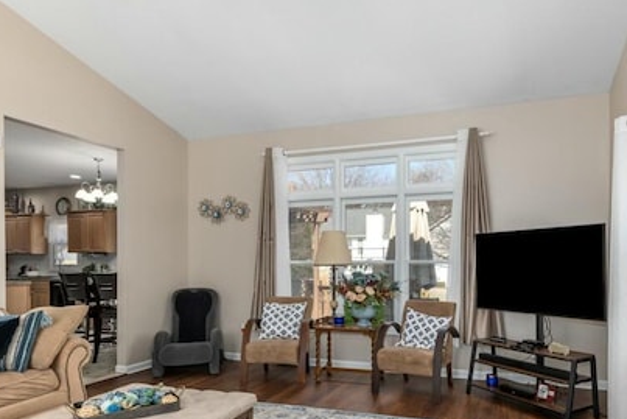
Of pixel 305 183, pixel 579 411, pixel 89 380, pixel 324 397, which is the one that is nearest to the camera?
pixel 579 411

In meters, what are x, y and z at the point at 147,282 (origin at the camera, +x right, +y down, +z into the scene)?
(-1.90, 0.87, 5.38)

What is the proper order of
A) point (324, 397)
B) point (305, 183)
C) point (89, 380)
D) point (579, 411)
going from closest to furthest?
point (579, 411) → point (324, 397) → point (89, 380) → point (305, 183)

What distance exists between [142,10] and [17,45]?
1.18 m

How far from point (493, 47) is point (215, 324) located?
424cm

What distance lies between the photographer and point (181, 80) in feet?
16.5

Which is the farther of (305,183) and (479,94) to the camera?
(305,183)

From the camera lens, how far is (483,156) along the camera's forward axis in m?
4.63

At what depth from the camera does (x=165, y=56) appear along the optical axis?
4.72 metres

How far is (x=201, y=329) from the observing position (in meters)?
5.43

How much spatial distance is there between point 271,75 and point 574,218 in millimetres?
3314

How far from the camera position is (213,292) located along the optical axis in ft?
18.4

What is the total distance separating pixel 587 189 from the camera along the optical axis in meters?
4.19

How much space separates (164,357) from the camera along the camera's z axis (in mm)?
4900

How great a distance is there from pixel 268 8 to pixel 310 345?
3551mm

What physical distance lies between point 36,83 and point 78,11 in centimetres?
76

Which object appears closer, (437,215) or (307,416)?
(307,416)

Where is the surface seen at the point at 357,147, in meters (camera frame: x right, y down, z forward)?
(0.51, -0.69, 5.22)

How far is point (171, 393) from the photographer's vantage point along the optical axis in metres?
2.46

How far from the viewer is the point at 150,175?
220 inches

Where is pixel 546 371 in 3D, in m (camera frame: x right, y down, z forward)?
(1.89, 1.31, 3.41)

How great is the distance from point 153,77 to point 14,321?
2.78m

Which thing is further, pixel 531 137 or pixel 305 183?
pixel 305 183
